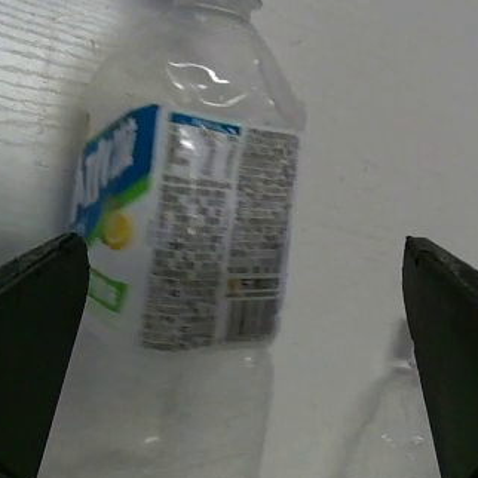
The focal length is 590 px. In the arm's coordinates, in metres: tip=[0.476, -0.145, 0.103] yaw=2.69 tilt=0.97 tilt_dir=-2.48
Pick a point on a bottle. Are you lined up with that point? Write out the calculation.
Bottle: pixel (187, 169)
Spot straight below the gripper: (204, 238)
Error right in the image: about -0.005 m
Error up in the image: about 0.020 m
Image right, in the arm's axes = (cos(yaw), sin(yaw)) = (cos(2.69), sin(2.69)) = (-0.900, 0.436)
Image up, in the arm's axes = (-sin(yaw), cos(yaw)) = (-0.436, -0.900)
Move = error right * image right + error up * image up = -0.005 * (-0.900, 0.436) + 0.020 * (-0.436, -0.900) = (-0.004, -0.020) m
Target = tip + move = (0.476, -0.145) + (-0.004, -0.020) = (0.472, -0.165) m
Distance to move = sqrt((-0.004)^2 + (-0.020)^2) = 0.02040 m
Lined up (within 0.02 m)? 0.02040 >= 0.02, so no
